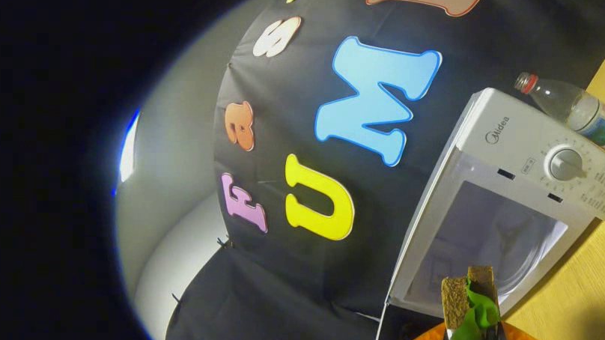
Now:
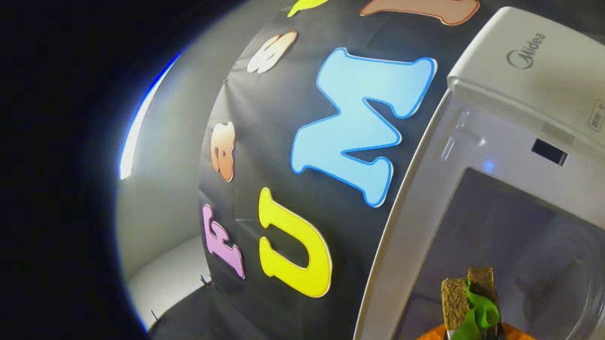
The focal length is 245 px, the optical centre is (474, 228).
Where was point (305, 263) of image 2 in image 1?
[330, 212]
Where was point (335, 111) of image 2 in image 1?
[353, 92]
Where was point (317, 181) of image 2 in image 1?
[341, 147]
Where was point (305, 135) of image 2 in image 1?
[327, 110]
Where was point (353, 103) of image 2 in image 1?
[370, 86]
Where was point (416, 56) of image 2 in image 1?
[423, 48]
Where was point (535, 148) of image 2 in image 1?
[499, 172]
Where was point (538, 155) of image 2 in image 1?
[500, 175]
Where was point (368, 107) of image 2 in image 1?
[383, 90]
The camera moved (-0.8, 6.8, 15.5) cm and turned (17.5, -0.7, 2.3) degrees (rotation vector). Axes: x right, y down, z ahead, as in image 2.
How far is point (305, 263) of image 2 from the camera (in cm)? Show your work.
In image 1: (330, 212)
Lens distortion: too large to triangulate
Depth by eye ≈ 54.2 cm
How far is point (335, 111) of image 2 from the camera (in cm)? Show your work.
In image 1: (353, 92)
Lens distortion: too large to triangulate
Depth by eye ≈ 40.8 cm
